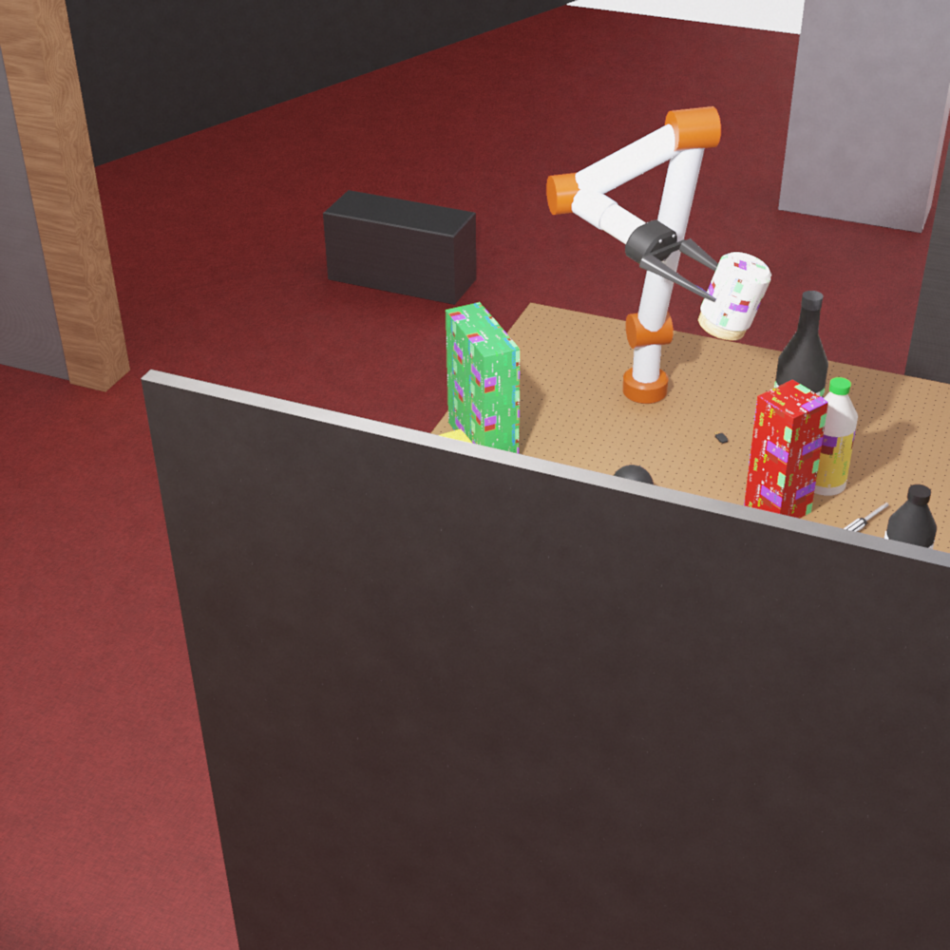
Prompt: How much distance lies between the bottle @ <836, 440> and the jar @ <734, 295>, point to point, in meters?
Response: Approximately 0.33 m.

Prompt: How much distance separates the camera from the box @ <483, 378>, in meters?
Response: 2.23 m from the camera.

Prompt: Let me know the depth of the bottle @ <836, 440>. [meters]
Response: 2.21 m or so.

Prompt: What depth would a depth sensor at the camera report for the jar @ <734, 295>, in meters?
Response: Its depth is about 2.01 m.

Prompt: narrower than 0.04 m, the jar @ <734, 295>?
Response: no

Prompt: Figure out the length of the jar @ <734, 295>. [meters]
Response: Looks like 0.12 m.

